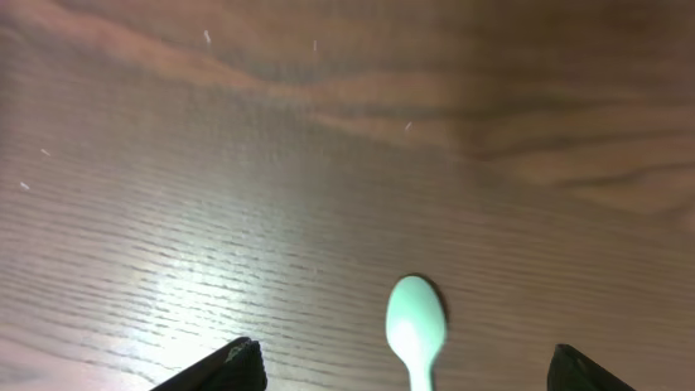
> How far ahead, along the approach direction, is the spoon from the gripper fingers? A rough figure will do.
approx. 12 cm
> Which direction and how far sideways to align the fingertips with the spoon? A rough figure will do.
right 1 cm
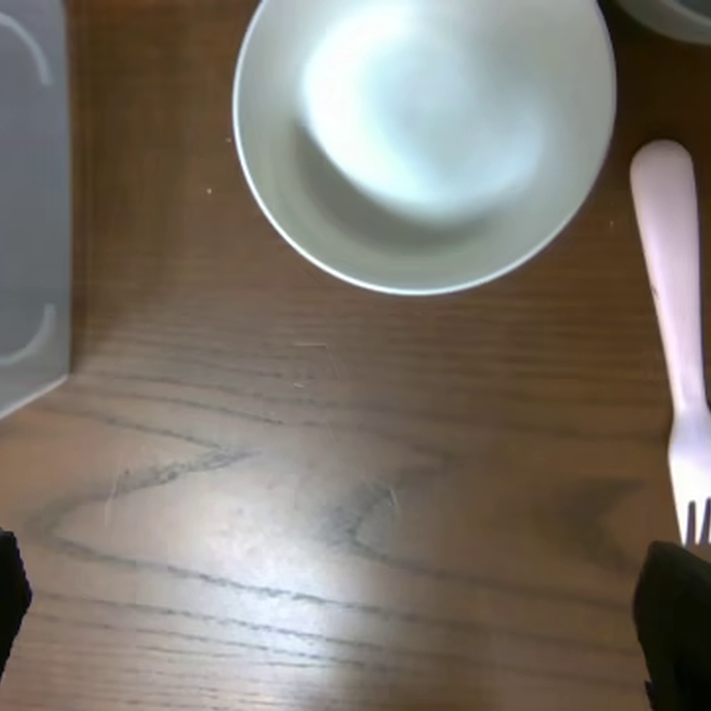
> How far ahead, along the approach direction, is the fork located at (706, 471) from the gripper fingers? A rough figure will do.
approx. 14 cm
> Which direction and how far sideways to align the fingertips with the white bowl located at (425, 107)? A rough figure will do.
right 4 cm
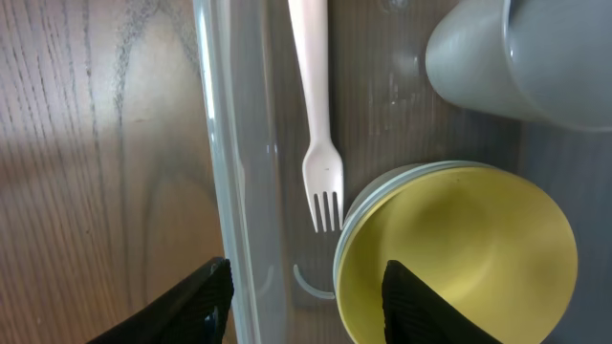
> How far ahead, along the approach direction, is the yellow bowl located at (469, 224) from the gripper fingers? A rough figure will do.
approx. 9 cm
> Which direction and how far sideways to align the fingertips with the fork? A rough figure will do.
right 1 cm
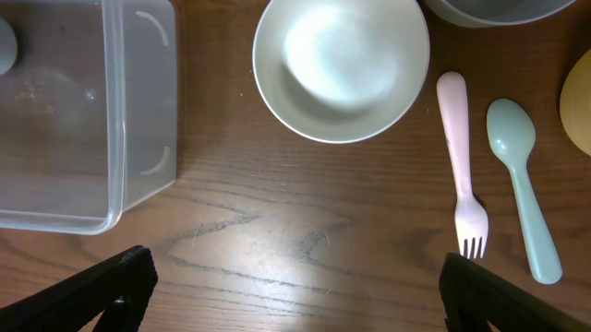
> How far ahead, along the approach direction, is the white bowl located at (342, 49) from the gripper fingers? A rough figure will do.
approx. 19 cm
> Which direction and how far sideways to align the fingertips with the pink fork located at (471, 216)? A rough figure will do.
right 15 cm
